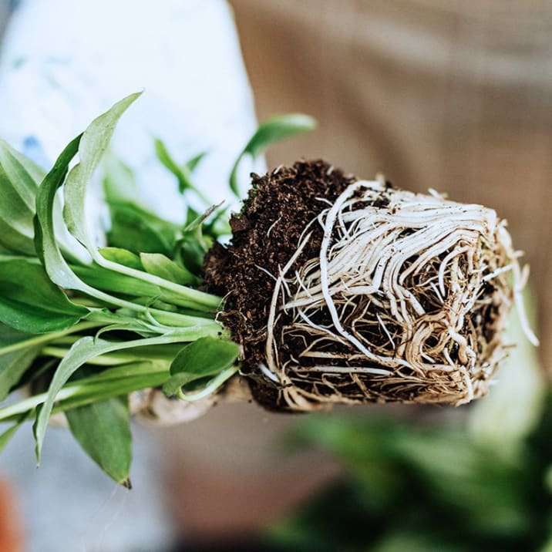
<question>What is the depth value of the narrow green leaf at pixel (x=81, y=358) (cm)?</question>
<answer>Measured from the camera, the narrow green leaf at pixel (x=81, y=358) is 33.8 centimetres away.</answer>
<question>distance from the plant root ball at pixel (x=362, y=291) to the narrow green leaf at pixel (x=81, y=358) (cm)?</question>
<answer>The straight-line distance between the plant root ball at pixel (x=362, y=291) and the narrow green leaf at pixel (x=81, y=358) is 10.2 centimetres.</answer>
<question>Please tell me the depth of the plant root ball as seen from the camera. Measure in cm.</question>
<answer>The depth of the plant root ball is 34.7 centimetres.</answer>
